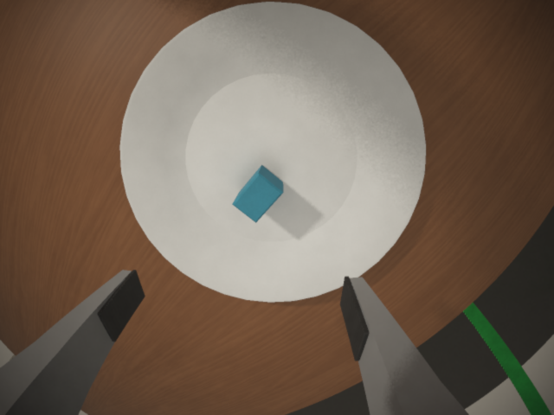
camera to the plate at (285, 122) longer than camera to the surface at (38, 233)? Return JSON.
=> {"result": false}
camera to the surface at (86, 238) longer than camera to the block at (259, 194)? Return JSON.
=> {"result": true}
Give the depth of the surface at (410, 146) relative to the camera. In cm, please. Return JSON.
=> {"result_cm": 15.9}
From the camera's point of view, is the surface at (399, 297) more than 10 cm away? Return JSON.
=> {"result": true}
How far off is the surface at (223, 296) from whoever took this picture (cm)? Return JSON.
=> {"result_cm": 23.4}
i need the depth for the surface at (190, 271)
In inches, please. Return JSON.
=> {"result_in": 7.7}
